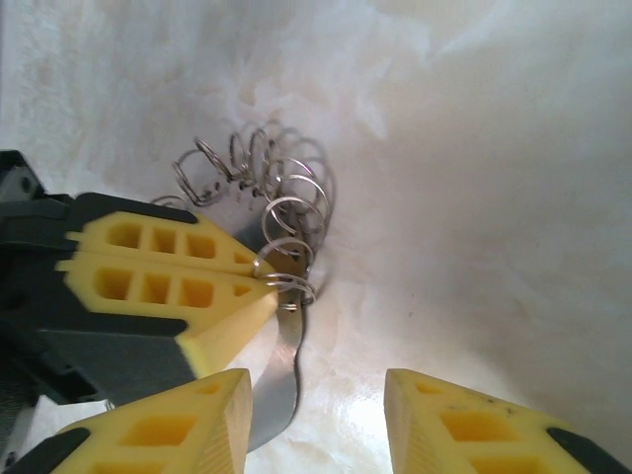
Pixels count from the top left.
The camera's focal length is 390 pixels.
Estimate how far from the lens the spot at <585, 169> is. Round it. Use a full sentence.
The camera is separated from the spot at <585, 169> by 9 cm.
Could you check if the spot at <77, 163> is closer to the camera than 23 cm? True or false?
False.
For the spot at <607, 446> and the spot at <456, 313>, which is farther from the camera? Use a full sentence.
Comparing the spot at <456, 313> and the spot at <607, 446>, the more distant object is the spot at <456, 313>.
Which is farther away in this picture, the spot at <611, 73> or the spot at <162, 250>? Use a full sentence.
Of the pair the spot at <611, 73> and the spot at <162, 250>, the one farther out is the spot at <162, 250>.
How far away from the viewer does the spot at <307, 37> sit? Round it. Use a full sentence.
Measured from the camera, the spot at <307, 37> is 15 cm away.
What is the Euclidean distance between the spot at <77, 163> and the spot at <585, 169>? Round it. Use a full sentence.
Going straight from the spot at <77, 163> to the spot at <585, 169> covers 35 cm.
